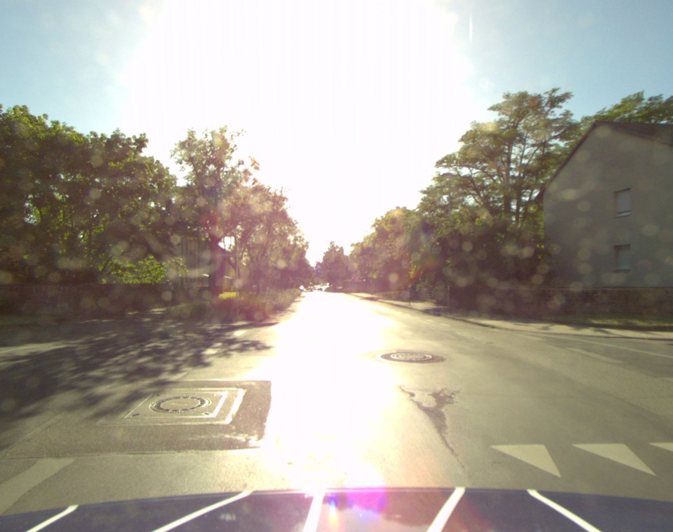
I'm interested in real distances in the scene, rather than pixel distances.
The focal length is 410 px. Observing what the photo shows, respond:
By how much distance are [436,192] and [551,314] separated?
20.3 metres

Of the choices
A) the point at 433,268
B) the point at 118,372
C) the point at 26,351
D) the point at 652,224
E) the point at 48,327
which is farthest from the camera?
the point at 433,268

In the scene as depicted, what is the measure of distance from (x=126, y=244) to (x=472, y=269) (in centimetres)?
1735

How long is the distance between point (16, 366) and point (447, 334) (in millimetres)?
11290

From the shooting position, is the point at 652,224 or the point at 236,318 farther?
the point at 652,224

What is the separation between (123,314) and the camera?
771 inches

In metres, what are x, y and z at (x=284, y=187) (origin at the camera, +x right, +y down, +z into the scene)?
(-4.73, -6.90, 36.98)

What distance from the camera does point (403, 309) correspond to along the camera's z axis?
92.5 feet

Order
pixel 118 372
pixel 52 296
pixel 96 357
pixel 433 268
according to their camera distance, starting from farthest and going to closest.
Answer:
pixel 433 268, pixel 52 296, pixel 96 357, pixel 118 372

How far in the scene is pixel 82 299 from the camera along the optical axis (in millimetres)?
16122

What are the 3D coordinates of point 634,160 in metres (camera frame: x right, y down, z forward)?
(14.49, -5.08, 20.95)

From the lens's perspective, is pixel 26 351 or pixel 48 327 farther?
pixel 48 327

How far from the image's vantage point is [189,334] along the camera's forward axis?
1321 centimetres

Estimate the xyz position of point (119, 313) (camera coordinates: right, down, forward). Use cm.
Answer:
(-1043, 227, 1930)

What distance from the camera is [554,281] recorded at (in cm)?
2649

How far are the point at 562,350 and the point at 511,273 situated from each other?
13.5 metres

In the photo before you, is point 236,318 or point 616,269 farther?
point 616,269

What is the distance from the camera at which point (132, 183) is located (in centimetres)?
1992

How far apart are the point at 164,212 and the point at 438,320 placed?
16809 millimetres

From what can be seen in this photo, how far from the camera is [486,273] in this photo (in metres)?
22.2

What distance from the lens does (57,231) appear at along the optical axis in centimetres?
1772

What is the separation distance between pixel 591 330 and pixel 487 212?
44.4ft

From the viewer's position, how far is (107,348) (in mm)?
10106
